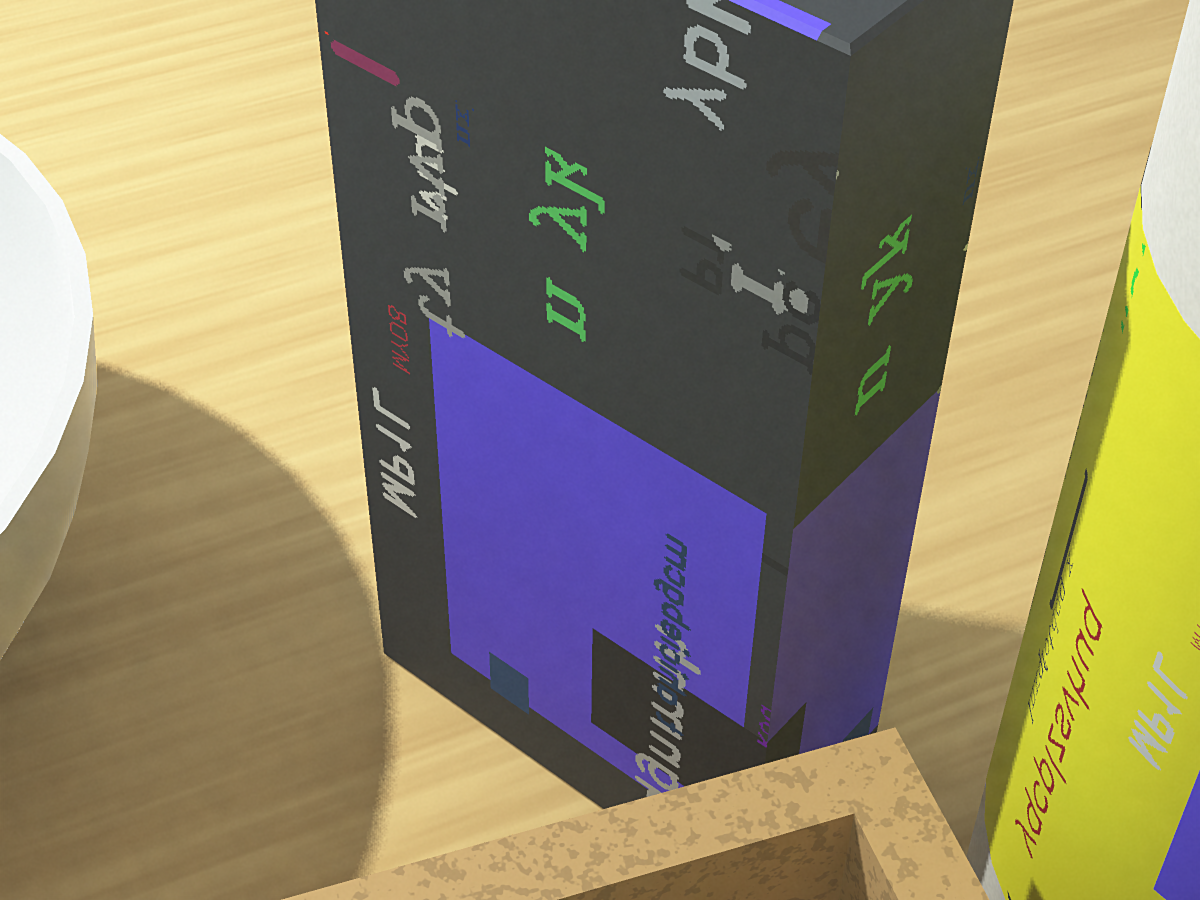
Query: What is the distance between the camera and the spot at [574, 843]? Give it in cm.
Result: roughly 25.5 cm
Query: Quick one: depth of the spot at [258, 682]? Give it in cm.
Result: roughly 36.7 cm
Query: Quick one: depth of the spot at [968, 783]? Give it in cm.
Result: roughly 35.3 cm
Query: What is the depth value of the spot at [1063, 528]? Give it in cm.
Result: roughly 25.2 cm
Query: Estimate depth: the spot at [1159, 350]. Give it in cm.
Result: roughly 21.4 cm
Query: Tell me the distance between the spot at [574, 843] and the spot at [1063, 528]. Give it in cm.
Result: roughly 7.5 cm
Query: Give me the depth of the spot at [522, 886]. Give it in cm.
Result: roughly 25.1 cm
